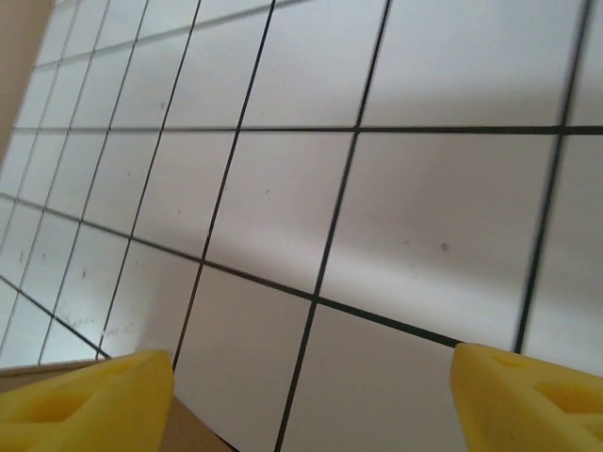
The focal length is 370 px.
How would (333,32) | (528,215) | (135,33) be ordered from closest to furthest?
(528,215) → (333,32) → (135,33)

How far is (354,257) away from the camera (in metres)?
0.200

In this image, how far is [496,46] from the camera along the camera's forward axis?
18.1 centimetres

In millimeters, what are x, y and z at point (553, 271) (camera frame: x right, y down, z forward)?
(102, 17, 149)

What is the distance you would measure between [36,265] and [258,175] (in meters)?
0.334

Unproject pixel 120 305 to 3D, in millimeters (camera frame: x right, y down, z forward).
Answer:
(-154, 64, 314)

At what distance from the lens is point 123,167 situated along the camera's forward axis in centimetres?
35.8

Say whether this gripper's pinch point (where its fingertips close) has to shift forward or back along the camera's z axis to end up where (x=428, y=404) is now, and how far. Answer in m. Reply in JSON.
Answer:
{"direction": "forward", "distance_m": 0.072}

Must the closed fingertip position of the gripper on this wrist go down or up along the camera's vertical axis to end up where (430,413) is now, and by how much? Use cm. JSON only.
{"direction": "down", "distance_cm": 4.7}

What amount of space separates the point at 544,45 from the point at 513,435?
0.174m

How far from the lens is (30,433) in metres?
0.058

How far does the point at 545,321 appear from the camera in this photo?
14.7cm

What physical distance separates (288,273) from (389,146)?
0.304 ft

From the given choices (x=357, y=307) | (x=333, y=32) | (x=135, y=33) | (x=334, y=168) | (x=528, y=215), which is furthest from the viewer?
(x=135, y=33)

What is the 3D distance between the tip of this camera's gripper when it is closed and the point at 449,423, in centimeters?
10.2

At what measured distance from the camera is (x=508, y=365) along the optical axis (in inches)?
2.97

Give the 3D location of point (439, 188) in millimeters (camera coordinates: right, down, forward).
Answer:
(68, -20, 182)

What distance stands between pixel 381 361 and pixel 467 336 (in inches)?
1.67

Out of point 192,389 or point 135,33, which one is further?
point 135,33

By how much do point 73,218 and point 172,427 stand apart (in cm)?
26.9

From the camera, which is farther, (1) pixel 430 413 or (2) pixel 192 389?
(2) pixel 192 389

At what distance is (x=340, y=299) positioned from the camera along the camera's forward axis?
0.200 m

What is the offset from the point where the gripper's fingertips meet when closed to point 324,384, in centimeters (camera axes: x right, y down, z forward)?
(1.0, 4.7, 10.1)

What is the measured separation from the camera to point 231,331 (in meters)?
0.238

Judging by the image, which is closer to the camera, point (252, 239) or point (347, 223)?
point (347, 223)

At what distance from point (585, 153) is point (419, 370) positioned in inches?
4.57

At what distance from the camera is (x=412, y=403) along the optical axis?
0.553 ft
